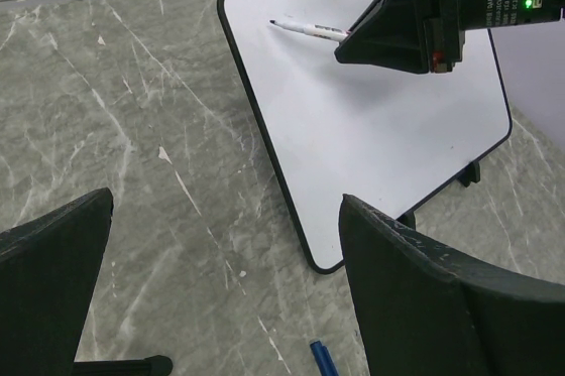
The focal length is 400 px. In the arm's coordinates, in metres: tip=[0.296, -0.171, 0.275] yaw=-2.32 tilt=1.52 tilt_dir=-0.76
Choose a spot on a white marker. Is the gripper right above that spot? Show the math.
White marker: pixel (313, 30)
Where the gripper would land: (165, 341)
Offset right in the image ≈ 0.084 m
Offset up in the image ≈ 0.220 m
Image right, in the arm's axes = (cos(yaw), sin(yaw)) = (cos(-2.32), sin(-2.32)) = (-0.681, -0.732)
Image up, in the arm's axes = (-sin(yaw), cos(yaw)) = (0.732, -0.681)
Move = offset right × image right + offset up × image up = 0.084 × (-0.681, -0.732) + 0.220 × (0.732, -0.681) = (0.104, -0.211) m
Target = tip + move = (0.296, -0.171) + (0.104, -0.211) = (0.400, -0.382) m
Distance to move = √(0.104² + (-0.211)²) = 0.235 m
Lined up (within 0.02 m)? 0.235 ≥ 0.02, so no
